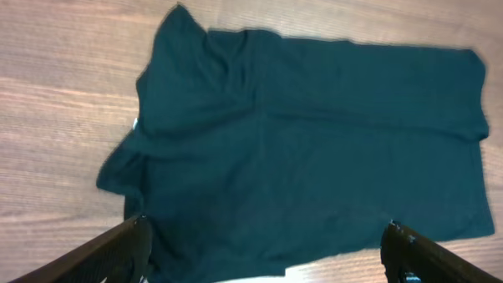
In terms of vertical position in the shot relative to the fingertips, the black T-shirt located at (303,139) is further up.
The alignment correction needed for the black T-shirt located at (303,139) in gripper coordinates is 5.3 centimeters right and 11.8 centimeters down.
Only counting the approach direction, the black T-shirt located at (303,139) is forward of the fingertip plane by 30.0 centimeters.
